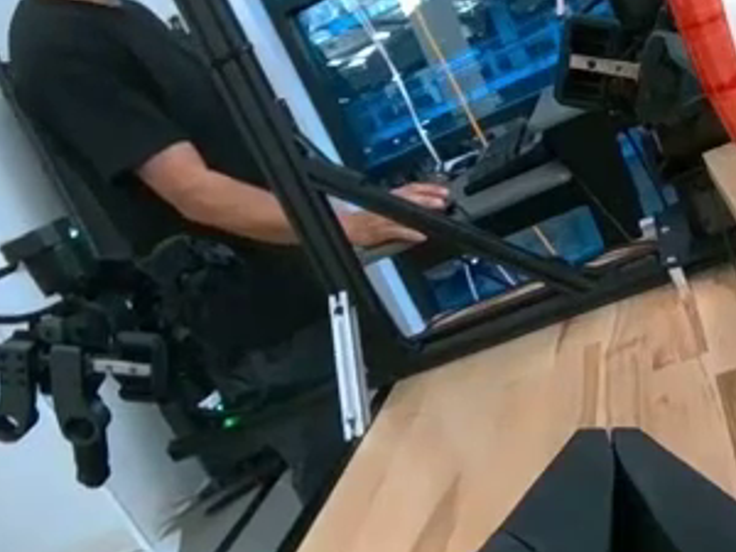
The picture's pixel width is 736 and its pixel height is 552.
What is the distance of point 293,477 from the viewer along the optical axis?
72.6 cm

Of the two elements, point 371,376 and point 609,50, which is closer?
point 609,50

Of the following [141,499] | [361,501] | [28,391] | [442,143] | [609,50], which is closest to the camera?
[609,50]

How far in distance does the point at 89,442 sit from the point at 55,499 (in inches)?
112.25

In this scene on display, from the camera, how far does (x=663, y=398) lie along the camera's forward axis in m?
0.518

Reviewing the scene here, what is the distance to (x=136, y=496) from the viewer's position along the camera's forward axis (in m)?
3.471

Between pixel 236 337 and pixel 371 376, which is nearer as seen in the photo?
pixel 371 376

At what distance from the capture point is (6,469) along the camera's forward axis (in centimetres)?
336.6

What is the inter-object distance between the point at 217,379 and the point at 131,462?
2.701 m

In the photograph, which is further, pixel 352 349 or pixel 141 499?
pixel 141 499

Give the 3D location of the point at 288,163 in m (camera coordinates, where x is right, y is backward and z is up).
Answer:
(-0.070, -0.789, 0.105)

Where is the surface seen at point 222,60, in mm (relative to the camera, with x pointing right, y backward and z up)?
(-126, -778, 195)

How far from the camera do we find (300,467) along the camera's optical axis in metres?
0.751

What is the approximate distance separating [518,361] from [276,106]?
0.332 m

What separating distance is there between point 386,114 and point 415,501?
361.2 centimetres

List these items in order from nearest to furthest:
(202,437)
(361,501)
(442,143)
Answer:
(361,501), (202,437), (442,143)

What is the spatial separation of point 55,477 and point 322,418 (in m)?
2.833

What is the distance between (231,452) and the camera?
0.943 meters

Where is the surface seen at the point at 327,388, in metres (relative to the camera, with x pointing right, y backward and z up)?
(-0.041, -0.905, -0.126)

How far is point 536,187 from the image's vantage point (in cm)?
120.2

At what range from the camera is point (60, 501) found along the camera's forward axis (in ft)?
11.179

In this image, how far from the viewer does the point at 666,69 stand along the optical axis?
1.734ft

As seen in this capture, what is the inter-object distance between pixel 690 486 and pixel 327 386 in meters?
0.840
